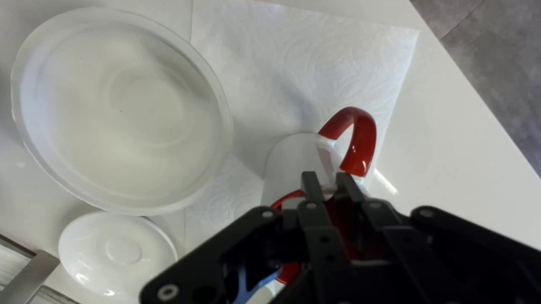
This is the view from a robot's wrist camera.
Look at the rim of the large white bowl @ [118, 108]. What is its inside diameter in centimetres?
14.0 cm
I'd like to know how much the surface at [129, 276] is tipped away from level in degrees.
11°
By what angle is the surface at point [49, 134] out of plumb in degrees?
23°
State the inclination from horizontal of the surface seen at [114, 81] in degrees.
9°
